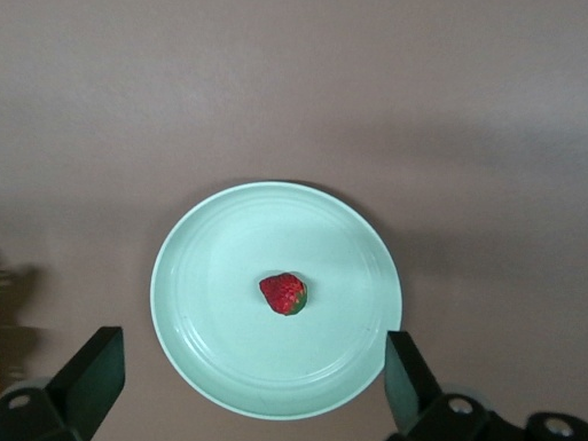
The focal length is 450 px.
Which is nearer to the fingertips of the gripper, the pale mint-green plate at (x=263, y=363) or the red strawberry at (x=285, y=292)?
The red strawberry is nearer.

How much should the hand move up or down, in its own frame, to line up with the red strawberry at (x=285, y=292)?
Shift 3.3 cm down.

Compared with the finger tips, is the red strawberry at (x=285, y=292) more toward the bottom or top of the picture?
The red strawberry at (x=285, y=292) is closer to the top edge than the finger tips.

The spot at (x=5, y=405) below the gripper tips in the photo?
Yes.

